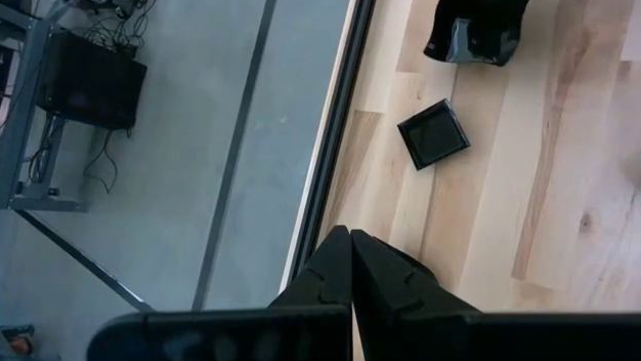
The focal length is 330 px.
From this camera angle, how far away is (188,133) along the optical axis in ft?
6.649

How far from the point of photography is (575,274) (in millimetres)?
300

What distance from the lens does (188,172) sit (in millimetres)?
1980

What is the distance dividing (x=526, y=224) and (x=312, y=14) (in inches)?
61.47

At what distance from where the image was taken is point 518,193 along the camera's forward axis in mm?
333

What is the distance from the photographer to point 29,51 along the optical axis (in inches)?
81.14

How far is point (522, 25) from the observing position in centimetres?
35.1

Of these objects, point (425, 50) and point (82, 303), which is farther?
point (82, 303)

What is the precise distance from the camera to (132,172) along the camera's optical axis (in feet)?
7.561

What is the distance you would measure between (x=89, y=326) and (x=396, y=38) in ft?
9.503

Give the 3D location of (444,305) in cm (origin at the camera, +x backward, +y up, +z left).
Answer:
(-6.0, -2.3, -2.3)

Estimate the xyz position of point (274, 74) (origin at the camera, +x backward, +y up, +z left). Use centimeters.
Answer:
(-169.9, 54.0, 23.3)

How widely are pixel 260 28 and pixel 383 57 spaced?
1.574 meters

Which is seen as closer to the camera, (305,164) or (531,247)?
(531,247)

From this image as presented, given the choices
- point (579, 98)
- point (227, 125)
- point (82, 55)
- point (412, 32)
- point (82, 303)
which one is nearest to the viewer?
point (579, 98)

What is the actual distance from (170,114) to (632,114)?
227.7 centimetres

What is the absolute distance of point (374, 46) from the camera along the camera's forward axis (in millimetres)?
443

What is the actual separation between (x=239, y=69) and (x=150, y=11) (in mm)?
1190

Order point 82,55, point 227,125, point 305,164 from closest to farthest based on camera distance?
point 305,164 → point 227,125 → point 82,55

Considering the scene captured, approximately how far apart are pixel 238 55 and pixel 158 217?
3.647 ft

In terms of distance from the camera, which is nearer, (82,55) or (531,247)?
(531,247)

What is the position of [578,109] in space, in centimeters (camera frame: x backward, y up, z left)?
(-31.6, 6.9, -24.9)

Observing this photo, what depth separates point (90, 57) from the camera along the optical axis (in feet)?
6.876
